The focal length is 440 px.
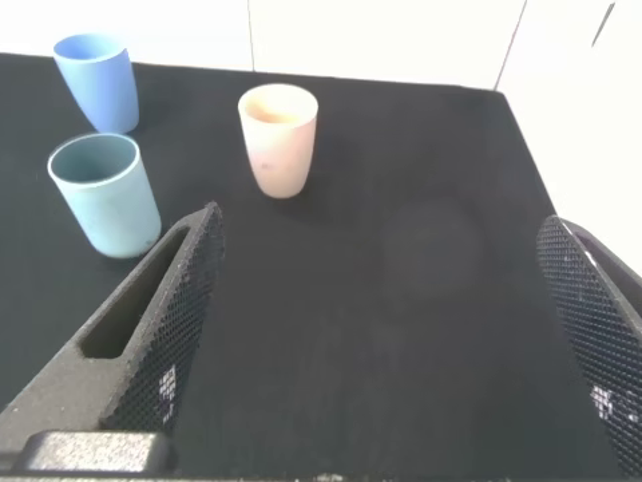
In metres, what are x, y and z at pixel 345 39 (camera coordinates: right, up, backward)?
(0.039, 0.307, -0.663)

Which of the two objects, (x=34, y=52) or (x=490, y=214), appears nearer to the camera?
(x=490, y=214)

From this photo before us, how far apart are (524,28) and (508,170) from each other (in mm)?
223

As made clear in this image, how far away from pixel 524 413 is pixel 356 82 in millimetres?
534

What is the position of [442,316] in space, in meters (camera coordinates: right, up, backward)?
(0.113, -0.070, -0.397)

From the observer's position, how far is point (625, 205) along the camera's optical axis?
0.380 metres

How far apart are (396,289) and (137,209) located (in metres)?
0.249

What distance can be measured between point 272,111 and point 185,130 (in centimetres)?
16.2

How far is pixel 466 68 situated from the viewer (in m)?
0.673

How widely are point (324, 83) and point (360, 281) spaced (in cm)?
38.4

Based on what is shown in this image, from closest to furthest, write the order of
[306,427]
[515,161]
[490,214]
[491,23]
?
[306,427], [490,214], [515,161], [491,23]

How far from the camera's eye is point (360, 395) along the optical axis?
34.7cm

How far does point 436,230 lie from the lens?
47.0 centimetres

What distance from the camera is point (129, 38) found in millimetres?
687

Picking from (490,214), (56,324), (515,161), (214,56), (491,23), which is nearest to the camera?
(56,324)

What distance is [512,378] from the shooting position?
35.7 cm

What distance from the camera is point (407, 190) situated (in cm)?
51.4

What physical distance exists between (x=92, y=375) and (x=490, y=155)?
57.0cm

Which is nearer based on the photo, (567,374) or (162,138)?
(567,374)

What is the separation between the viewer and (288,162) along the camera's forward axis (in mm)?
451

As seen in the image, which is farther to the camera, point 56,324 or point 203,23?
point 203,23

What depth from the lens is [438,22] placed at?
631 mm

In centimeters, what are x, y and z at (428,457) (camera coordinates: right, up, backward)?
(8.1, -16.1, -31.6)
